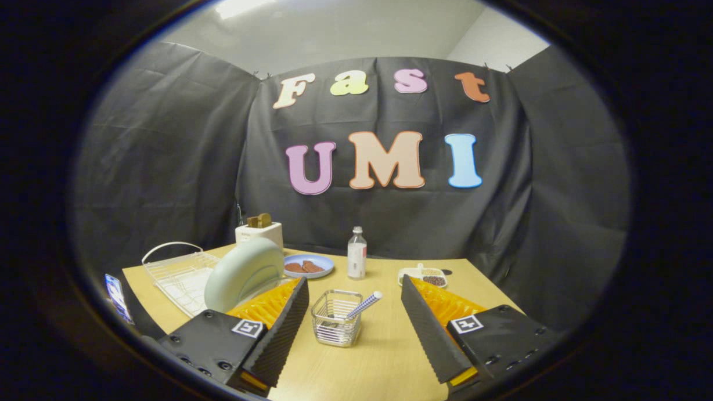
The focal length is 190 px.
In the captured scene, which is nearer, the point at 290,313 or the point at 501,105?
the point at 290,313

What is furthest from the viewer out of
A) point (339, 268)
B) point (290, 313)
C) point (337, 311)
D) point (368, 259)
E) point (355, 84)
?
point (355, 84)

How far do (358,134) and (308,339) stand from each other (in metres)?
0.97

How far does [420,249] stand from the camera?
0.87m

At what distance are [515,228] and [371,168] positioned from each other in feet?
2.73

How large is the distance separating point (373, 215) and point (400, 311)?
0.61 m

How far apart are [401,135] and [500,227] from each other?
739mm

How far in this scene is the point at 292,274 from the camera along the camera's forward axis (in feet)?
1.73

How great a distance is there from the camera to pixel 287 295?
10.9cm

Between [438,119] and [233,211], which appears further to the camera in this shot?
[233,211]

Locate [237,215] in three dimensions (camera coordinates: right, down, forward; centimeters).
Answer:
(-74.9, 10.3, 102.3)

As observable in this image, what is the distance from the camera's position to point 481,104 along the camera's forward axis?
0.77 m

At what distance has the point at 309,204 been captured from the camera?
999 millimetres

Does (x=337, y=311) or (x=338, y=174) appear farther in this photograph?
(x=338, y=174)

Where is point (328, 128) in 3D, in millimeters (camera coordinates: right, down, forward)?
(-149, -447, 954)

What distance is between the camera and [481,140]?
2.610 feet

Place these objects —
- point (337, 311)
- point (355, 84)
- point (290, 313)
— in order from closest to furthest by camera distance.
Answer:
1. point (290, 313)
2. point (337, 311)
3. point (355, 84)

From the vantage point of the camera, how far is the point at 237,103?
914mm

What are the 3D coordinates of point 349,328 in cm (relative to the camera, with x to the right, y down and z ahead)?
(-1.3, 25.0, 25.5)

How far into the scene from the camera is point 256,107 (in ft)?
3.36

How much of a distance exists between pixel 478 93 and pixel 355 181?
0.97 metres

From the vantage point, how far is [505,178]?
29.22 inches

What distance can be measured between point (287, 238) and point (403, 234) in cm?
65.0
